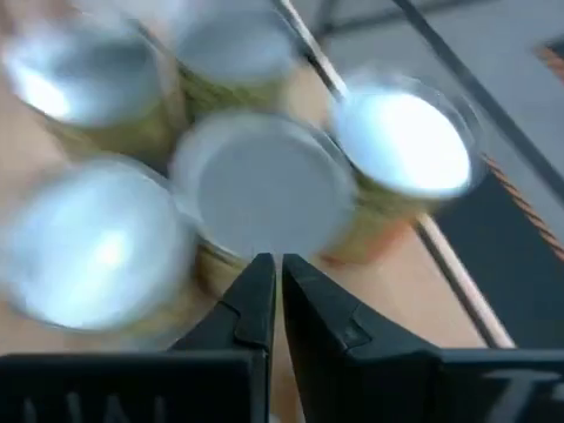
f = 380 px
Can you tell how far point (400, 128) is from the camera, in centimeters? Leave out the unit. 17.3
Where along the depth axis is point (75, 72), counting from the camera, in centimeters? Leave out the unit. 17.7
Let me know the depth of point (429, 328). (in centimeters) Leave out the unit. 24.0
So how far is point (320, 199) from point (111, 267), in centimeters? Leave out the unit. 8.6
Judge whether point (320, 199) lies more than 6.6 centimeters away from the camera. yes
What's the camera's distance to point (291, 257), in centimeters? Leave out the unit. 10.3
